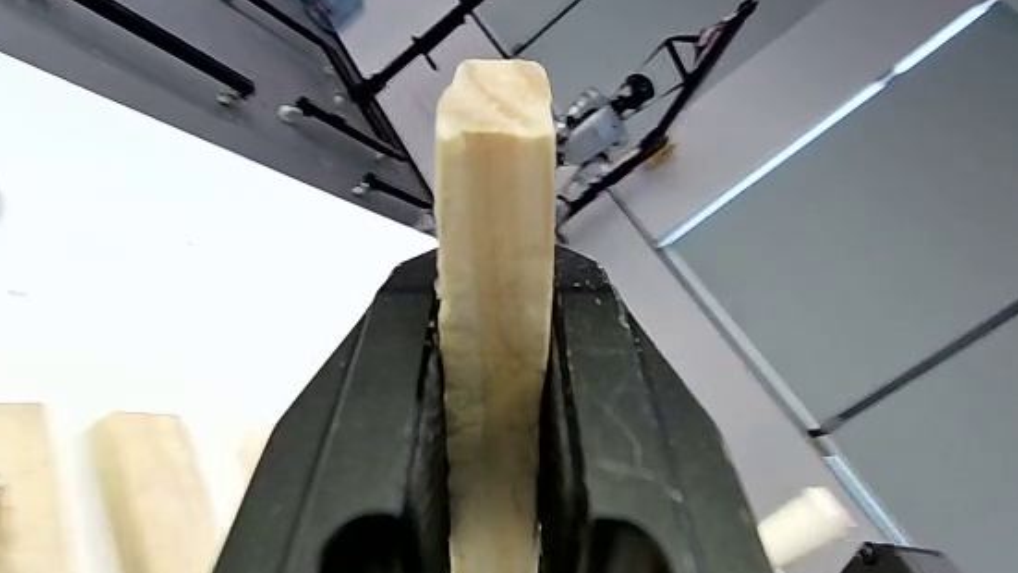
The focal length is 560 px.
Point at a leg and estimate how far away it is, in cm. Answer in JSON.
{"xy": [492, 135], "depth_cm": 5.8}
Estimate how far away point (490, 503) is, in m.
0.07
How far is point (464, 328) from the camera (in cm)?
6.4
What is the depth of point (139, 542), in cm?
22.0
